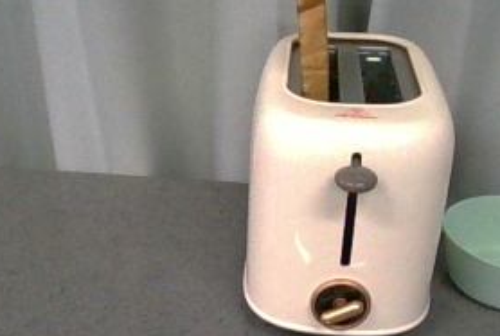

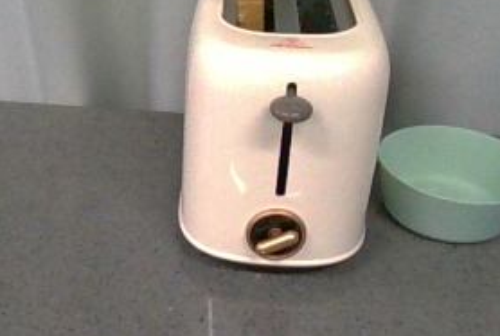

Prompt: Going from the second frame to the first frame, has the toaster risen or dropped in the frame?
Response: dropped

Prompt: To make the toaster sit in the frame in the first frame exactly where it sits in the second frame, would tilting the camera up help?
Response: no

